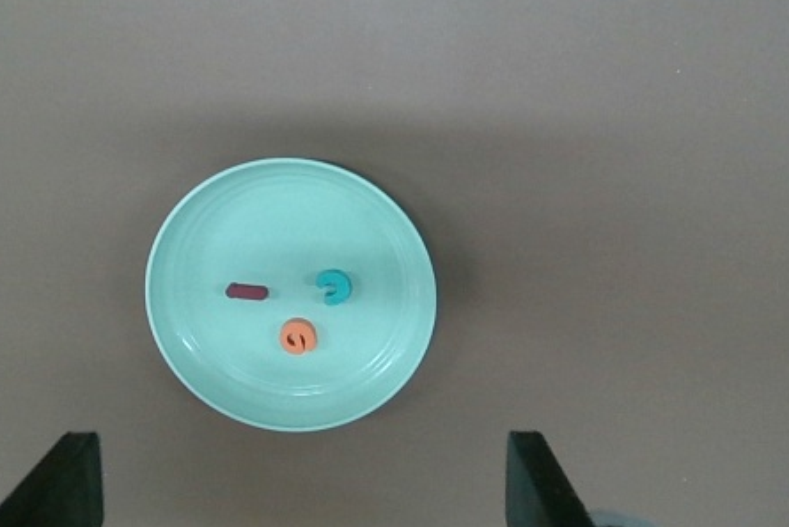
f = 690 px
1. After a 20 inches push forward along its pointing axis, is the end effector still shy of the green plate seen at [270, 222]?
Nope
2. Does the end effector need a leftward or rightward shift to align with the green plate?
Left
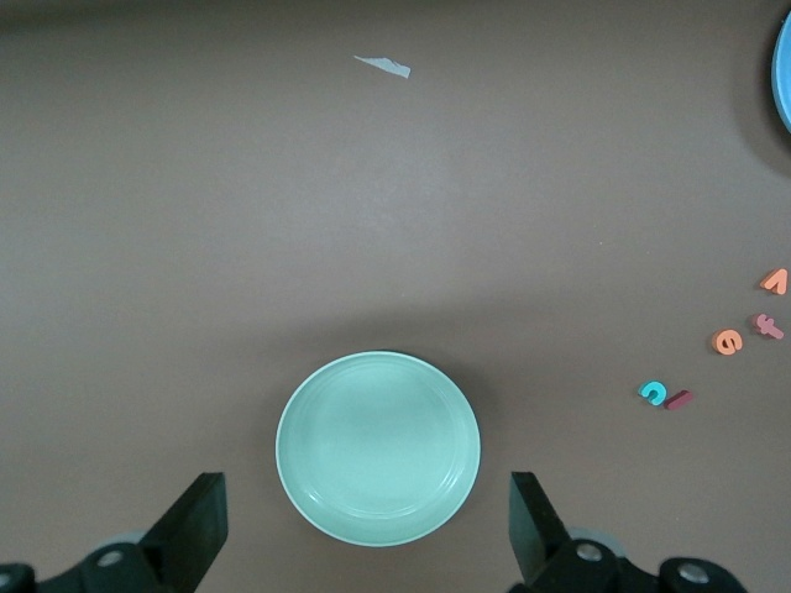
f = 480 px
3. After a 7 inches push forward along its pointing axis, is the end effector still shy of the green plate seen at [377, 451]?
Yep
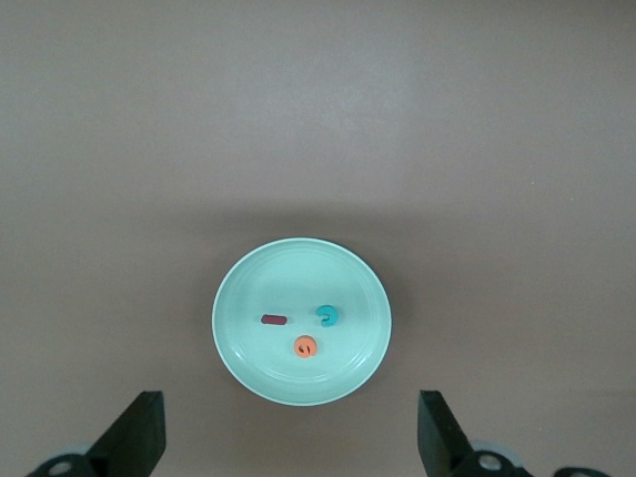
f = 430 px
4. After a 17 inches push forward along its pointing axis, is the end effector still shy of the green plate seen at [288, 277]?
Nope
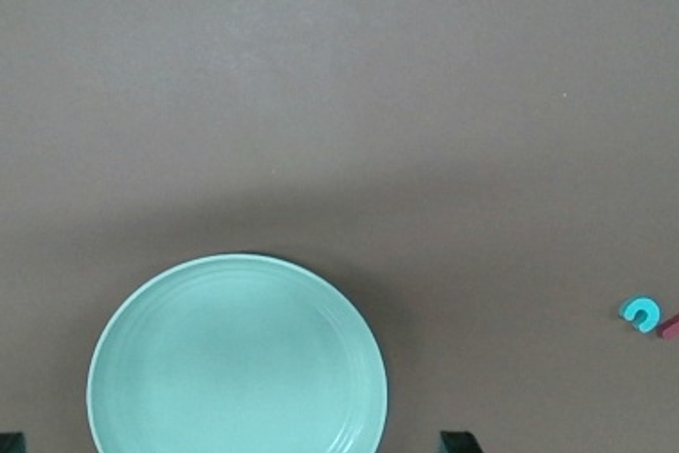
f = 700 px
5. After a 8 inches push forward along its pointing axis, is the end effector still shy of the green plate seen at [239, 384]?
Yep
